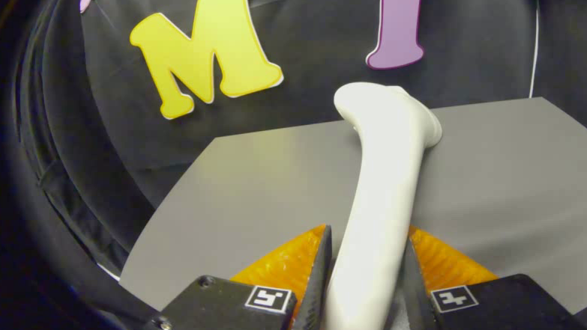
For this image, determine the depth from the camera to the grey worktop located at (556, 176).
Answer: 4.2 inches
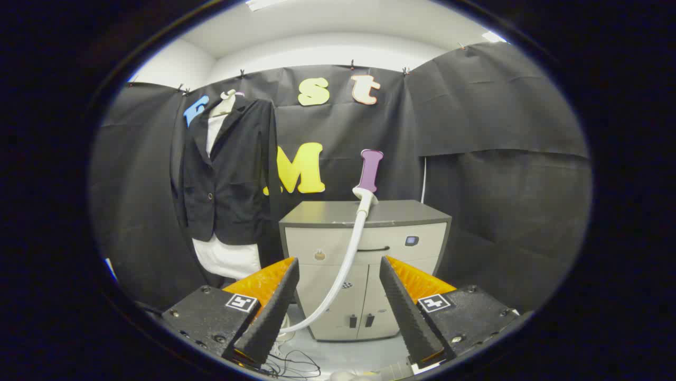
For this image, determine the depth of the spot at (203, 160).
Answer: 18.3 inches
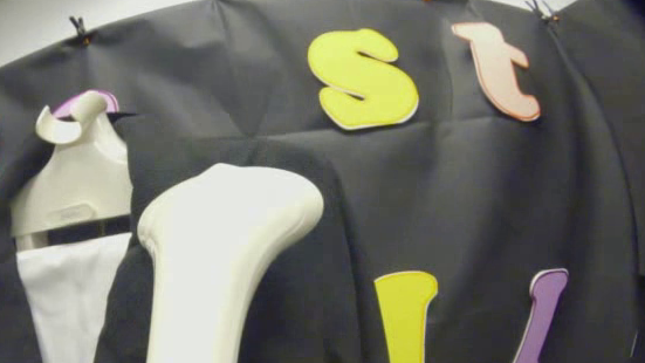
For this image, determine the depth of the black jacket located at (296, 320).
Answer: 9.0 inches
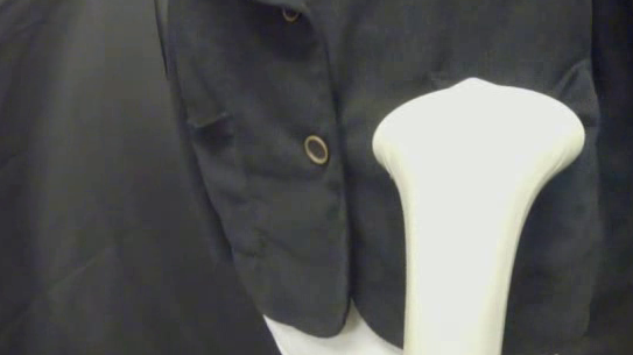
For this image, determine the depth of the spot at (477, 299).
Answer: 4.3 inches
